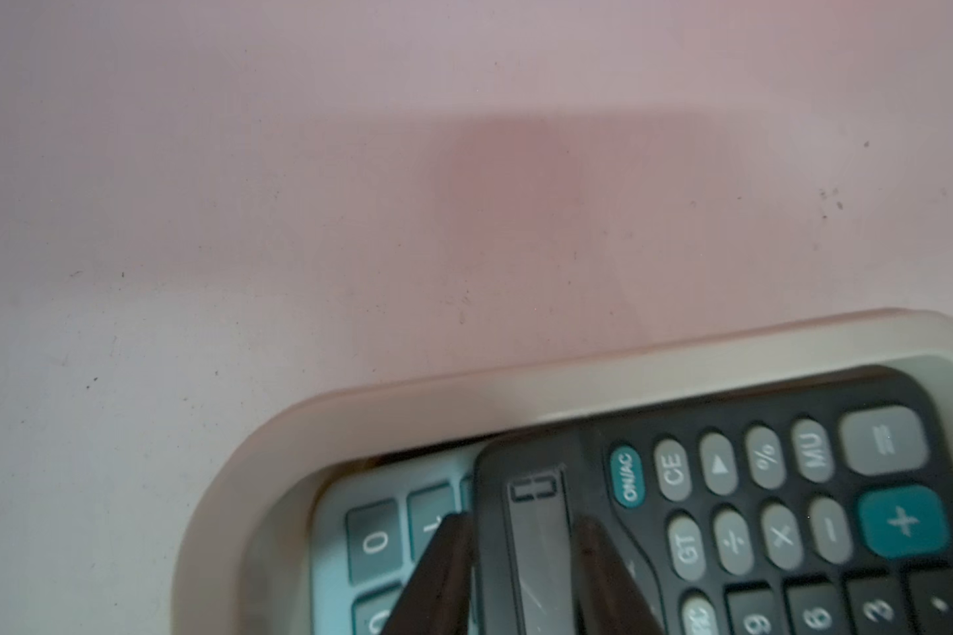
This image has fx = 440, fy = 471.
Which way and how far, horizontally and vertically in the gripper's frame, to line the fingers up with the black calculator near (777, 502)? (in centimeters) 7.9 centimeters to the right and 2.6 centimeters down
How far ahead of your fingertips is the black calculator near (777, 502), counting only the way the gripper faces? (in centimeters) 3.0 centimeters
